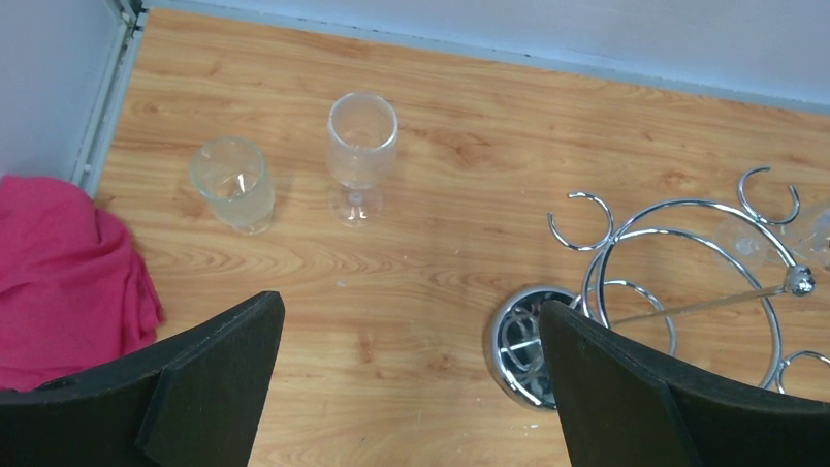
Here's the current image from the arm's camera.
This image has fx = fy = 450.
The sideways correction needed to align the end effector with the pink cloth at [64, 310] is 33.3 cm left.
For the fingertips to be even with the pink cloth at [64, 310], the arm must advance 13.9 cm.
